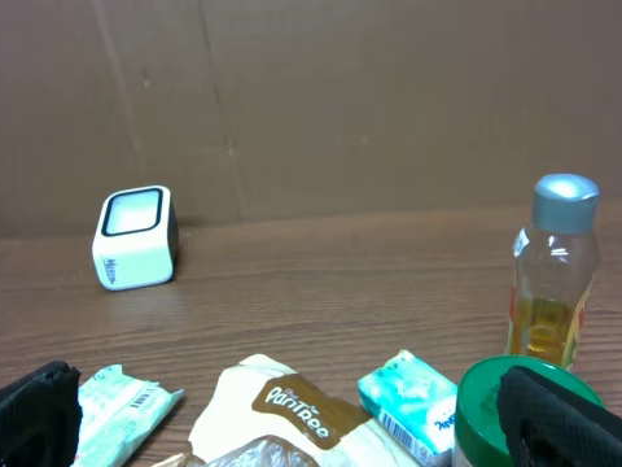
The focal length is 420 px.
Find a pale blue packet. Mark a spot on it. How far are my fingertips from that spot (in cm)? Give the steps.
Where the fingertips would meet: pixel (297, 386), depth ≈ 9.5 cm
Pale blue packet: pixel (407, 393), depth ≈ 28.6 cm
Forward = object depth - fingertip depth = 28.6 - 9.5 = 19.1 cm
Right of the fingertips ≈ 7.5 cm
Down from the fingertips ≈ 7.6 cm
Distance = √(forward² + right² + down²) = √(19.1² + 7.5² + 7.6²) = 21.9 cm
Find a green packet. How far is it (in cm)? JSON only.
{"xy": [127, 404], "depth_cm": 31.5}
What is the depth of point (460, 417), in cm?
20.5
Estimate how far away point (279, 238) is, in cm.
58.7
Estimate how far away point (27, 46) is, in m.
0.578
